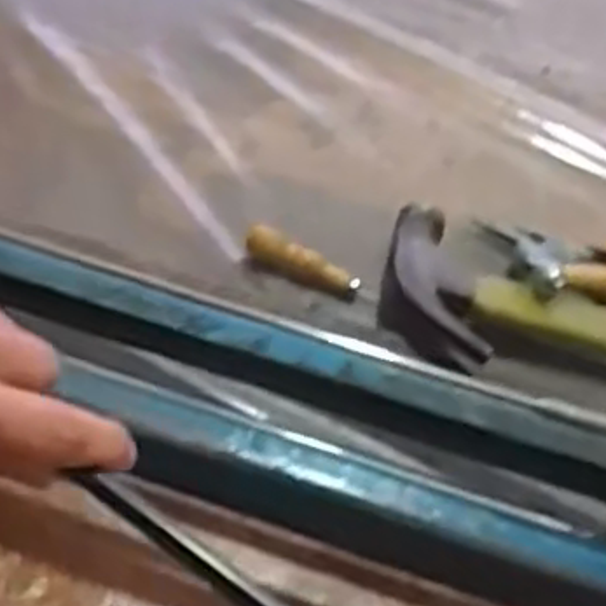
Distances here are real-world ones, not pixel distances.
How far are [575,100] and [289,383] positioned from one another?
0.43 meters

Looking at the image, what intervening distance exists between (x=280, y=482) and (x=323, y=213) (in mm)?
279

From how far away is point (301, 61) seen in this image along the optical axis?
2.706 feet

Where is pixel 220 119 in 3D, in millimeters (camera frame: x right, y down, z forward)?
(-56, -125, 741)

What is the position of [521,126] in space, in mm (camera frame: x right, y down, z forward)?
(153, -125, 804)

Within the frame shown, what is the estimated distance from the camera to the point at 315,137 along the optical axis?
76.4cm

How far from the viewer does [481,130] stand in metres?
0.79

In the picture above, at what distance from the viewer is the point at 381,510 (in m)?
0.48

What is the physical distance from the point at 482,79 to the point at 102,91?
0.29m

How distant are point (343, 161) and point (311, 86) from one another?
0.08 m

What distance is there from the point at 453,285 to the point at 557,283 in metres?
0.06

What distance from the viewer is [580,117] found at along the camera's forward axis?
2.720ft

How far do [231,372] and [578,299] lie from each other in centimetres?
23.7

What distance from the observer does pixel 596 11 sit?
0.89m

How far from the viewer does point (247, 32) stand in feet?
2.74

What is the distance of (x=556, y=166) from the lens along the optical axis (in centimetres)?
77.9

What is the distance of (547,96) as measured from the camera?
838 mm

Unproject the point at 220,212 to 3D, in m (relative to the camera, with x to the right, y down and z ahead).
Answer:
(-0.055, -0.061, 0.728)
